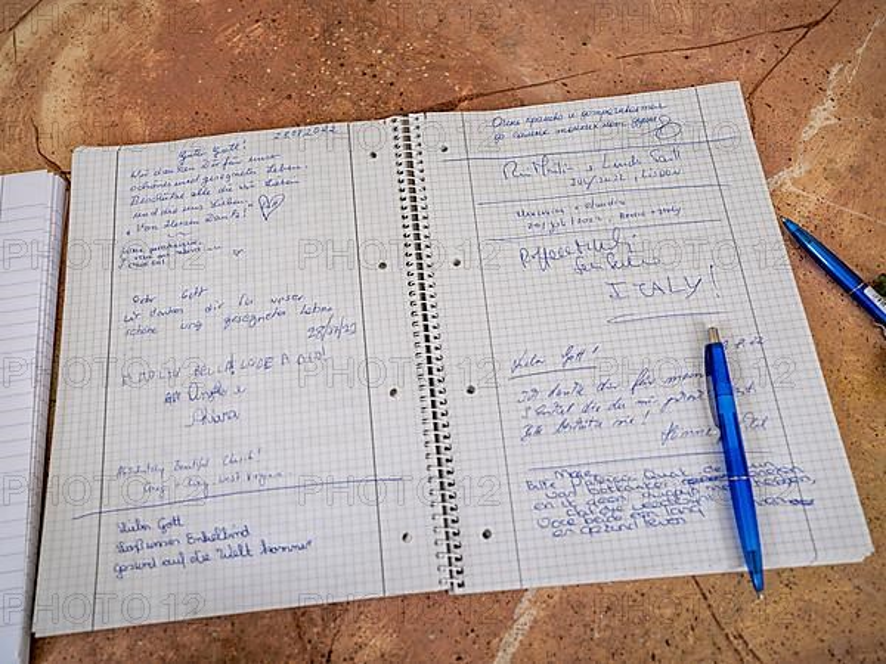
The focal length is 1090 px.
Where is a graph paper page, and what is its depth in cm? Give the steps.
Position in the image: (234, 384)
Endpoints: (207, 614), (265, 132)
Span in pixels = √((265 - 207)² + (614 - 132)²) = 485 px
Real span ≈ 27.4 cm
Distance = focal length · real span / span in pixels = 1090 · 27.4 / 485 = 61.6 cm
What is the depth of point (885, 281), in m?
0.625
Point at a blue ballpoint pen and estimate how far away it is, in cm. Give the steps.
Position in the image: (734, 452)
Endpoints: (711, 328), (761, 593)
Span in pixels = √((761 - 711)² + (593 - 328)²) = 270 px
Real span ≈ 14.5 cm
Distance = focal length · real span / span in pixels = 1090 · 14.5 / 270 = 58.5 cm
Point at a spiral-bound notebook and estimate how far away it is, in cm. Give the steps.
Position in the image: (424, 362)
Endpoints: (58, 403), (802, 320)
Span in pixels = √((802 - 58)² + (403 - 320)²) = 749 px
Real span ≈ 42.2 cm
Distance = focal length · real span / span in pixels = 1090 · 42.2 / 749 = 61.4 cm
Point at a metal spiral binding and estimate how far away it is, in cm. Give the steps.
Position in the image: (426, 346)
Endpoints: (403, 120), (452, 585)
Span in pixels = √((452 - 403)² + (585 - 120)²) = 468 px
Real span ≈ 26.6 cm
Distance = focal length · real span / span in pixels = 1090 · 26.6 / 468 = 62.0 cm
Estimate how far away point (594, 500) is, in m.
0.586
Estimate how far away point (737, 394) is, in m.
0.601
